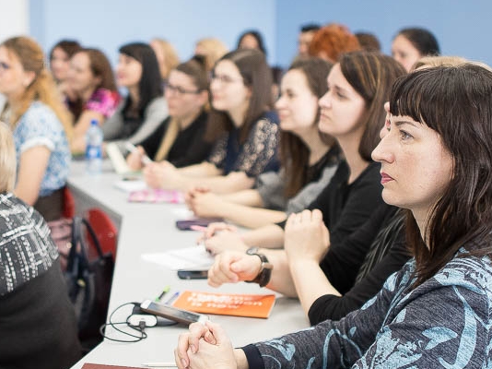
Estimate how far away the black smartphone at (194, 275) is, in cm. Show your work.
Edges: (176, 274), (208, 273)
Physical span parallel to the image plane ≈ 9.5 cm
Span in the image = sqrt((208 - 176)^2 + (274 - 273)^2) = 32 px
Focal length ≈ 820 px
Depth = focal length * physical span / span in the image = 820 * 9.5 / 32 = 243.4 cm
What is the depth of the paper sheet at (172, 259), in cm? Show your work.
Edges: (142, 259), (212, 256)
Physical span parallel to the image plane ≈ 22.9 cm
Span in the image = sqrt((212 - 142)^2 + (259 - 256)^2) = 70 px
Depth = focal length * physical span / span in the image = 820 * 22.9 / 70 = 268.3 cm
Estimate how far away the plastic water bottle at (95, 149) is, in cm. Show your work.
Edges: (93, 118), (93, 173)
Physical span parallel to the image plane ≈ 30.2 cm
Span in the image = 173 - 118 = 55 px
Depth = focal length * physical span / span in the image = 820 * 30.2 / 55 = 450.3 cm
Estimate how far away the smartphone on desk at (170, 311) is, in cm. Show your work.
Edges: (139, 304), (199, 321)
Physical span parallel to the image plane ≈ 15.2 cm
Span in the image = sqrt((199 - 139)^2 + (321 - 304)^2) = 62 px
Depth = focal length * physical span / span in the image = 820 * 15.2 / 62 = 201.0 cm
